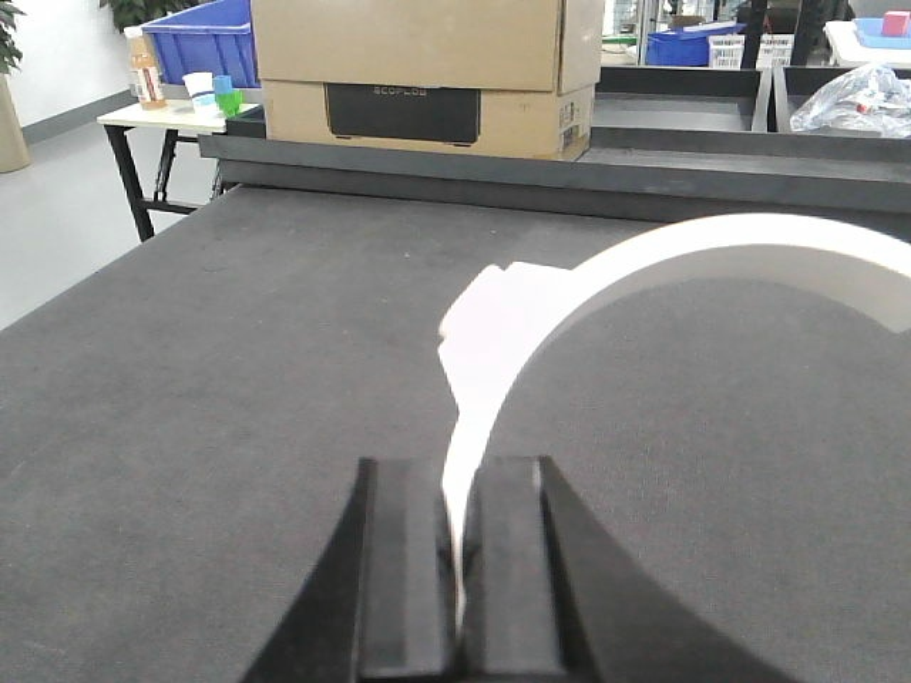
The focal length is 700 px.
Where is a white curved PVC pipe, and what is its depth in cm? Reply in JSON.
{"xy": [712, 246], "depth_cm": 11.9}
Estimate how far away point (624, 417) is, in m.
0.61
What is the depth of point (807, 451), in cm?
56.8
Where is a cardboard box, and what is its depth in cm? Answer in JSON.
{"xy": [429, 64], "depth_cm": 97.8}
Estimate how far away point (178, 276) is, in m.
0.89
